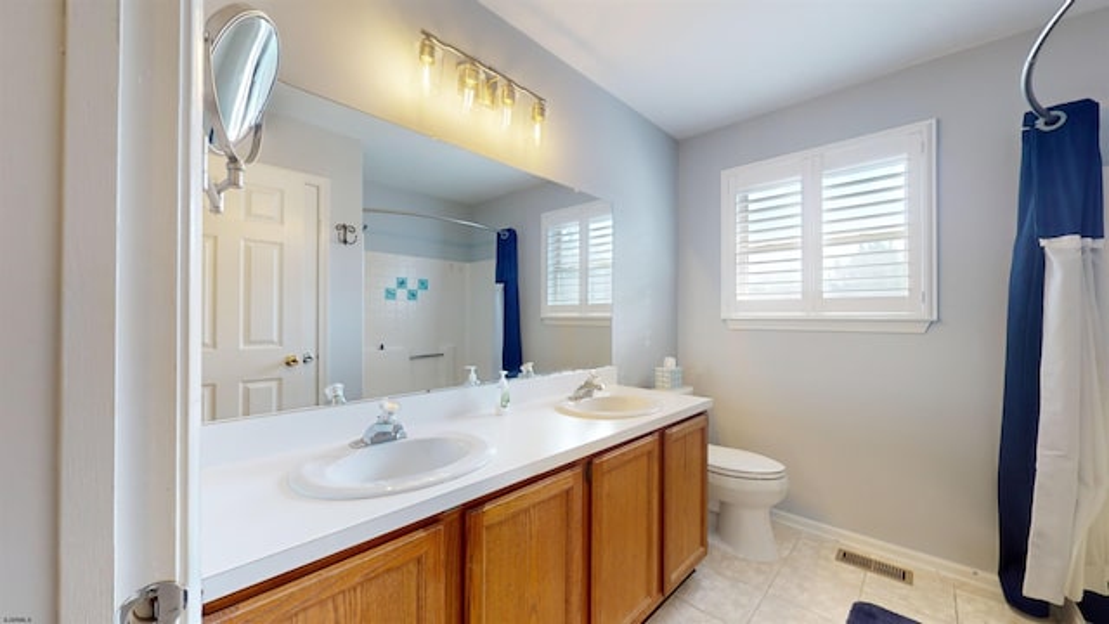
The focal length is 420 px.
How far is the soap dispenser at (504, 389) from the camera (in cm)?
171.2
